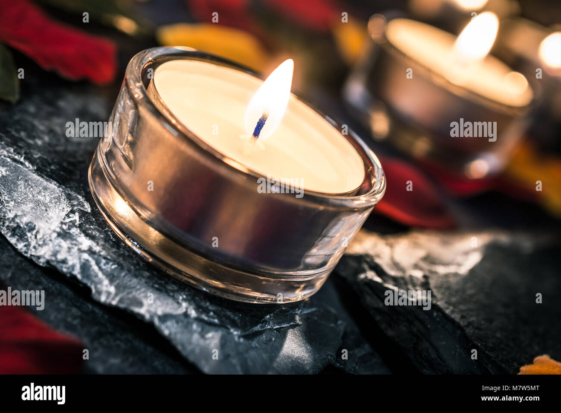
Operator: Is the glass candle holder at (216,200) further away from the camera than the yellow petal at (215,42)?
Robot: No.
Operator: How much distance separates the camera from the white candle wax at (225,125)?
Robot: 12.4 cm.
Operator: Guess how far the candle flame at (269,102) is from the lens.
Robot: 11.8 cm.
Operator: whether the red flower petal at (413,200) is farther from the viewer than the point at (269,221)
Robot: Yes.
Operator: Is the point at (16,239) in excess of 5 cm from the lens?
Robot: Yes.
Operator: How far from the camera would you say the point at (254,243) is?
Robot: 10.8 cm.
